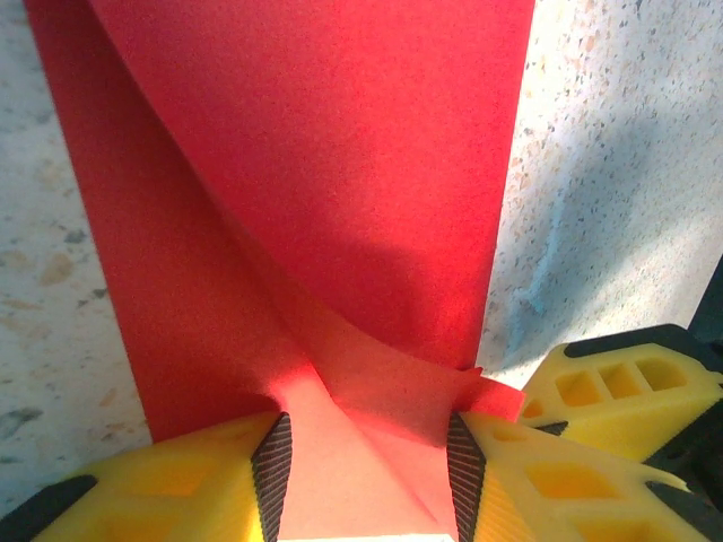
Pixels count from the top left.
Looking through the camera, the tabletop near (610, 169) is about 16.2 cm away.
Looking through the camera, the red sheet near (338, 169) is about 7.8 cm away.
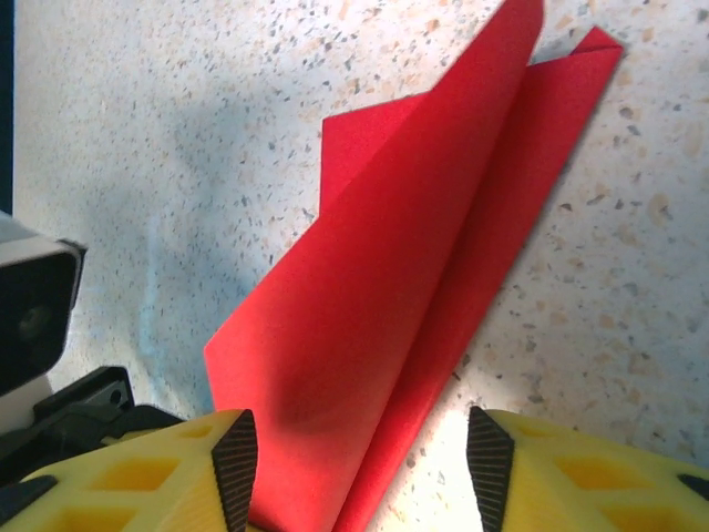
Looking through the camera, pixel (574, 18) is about 8.9 cm away.
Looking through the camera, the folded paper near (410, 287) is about 8.9 cm away.
